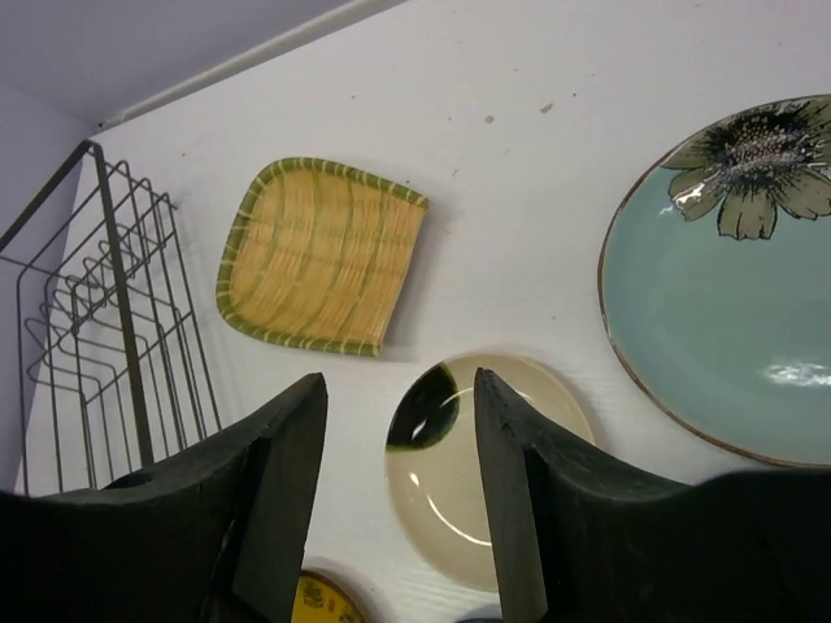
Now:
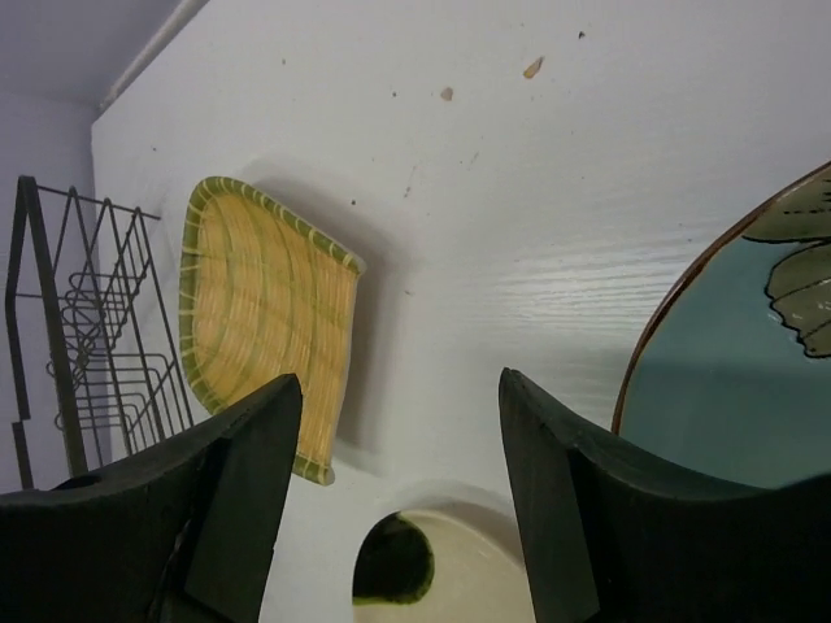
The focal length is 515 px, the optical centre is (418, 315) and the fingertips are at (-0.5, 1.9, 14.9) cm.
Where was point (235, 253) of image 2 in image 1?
[285, 220]
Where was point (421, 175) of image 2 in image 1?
[466, 164]
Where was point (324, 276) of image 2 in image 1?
[394, 214]
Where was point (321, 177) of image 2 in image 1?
[378, 167]
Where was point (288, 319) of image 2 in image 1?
[337, 261]
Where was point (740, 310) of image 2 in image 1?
[659, 202]
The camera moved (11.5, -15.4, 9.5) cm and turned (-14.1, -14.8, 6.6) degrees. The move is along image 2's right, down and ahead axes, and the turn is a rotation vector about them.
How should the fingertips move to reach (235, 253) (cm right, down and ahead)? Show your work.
In image 1: (285, 220)
Lens distortion: small
With the camera's turn undone = (285, 220) rotated by (14.1, 14.8, -6.6) degrees = (399, 95)
Parallax in x = 399 - 235 = 164 px
Pixels from centre = 399 - 418 = -19 px
Depth = (focal length * move right - pixels from centre * move ahead) / parallax = (515 * 11.5 - (-19) * 9.5) / 164 = (5922.5 - (-180.5)) / 164 = 6103 / 164 = 37.2 cm
Right of the camera = (x - centre x) * depth / focal length = (235 - 418) * 37.2 / 515 = -13.2 cm
Down from the camera = (y - centre y) * depth / focal length = (253 - 315) * 37.2 / 515 = -4.5 cm
From the fingertips = (right, down, depth) - fingertips = (-13.2, -4.5, 37.2) - (-0.5, 1.9, 14.9) = (-12.7, -6.4, 22.3) cm
Between the fingers? no
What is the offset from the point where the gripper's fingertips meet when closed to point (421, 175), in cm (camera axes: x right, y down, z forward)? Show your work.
In image 1: (466, 164)
Lens distortion: small
With the camera's turn undone = (466, 164) rotated by (14.1, 14.8, -6.6) degrees = (592, -17)
Parallax in y = -17 - 175 = -192 px
Pixels from centre = -17 - 315 = -332 px
Depth = (focal length * move down - pixels from centre * move ahead) / parallax = (515 * (-15.4) - (-332) * 9.5) / (-192) = (-7931 - (-3154)) / (-192) = -4777 / (-192) = 24.9 cm
Right of the camera = (x - centre x) * depth / focal length = (421 - 418) * 24.9 / 515 = 0.1 cm
Down from the camera = (y - centre y) * depth / focal length = (175 - 315) * 24.9 / 515 = -6.8 cm
From the fingertips = (right, down, depth) - fingertips = (0.1, -6.8, 24.9) - (-0.5, 1.9, 14.9) = (0.6, -8.7, 10.0) cm
Between the fingers? no
